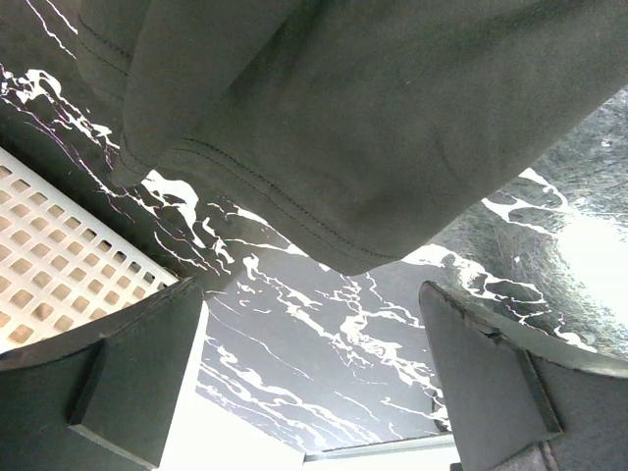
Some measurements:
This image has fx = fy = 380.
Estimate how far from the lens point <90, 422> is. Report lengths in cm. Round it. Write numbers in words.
eight centimetres
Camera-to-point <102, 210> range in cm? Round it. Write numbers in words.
twenty-four centimetres
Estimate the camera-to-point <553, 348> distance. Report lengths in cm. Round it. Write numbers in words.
eight centimetres
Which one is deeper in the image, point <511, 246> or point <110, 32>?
point <511, 246>
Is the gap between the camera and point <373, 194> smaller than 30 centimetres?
yes
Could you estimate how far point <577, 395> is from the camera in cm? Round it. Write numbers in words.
six centimetres
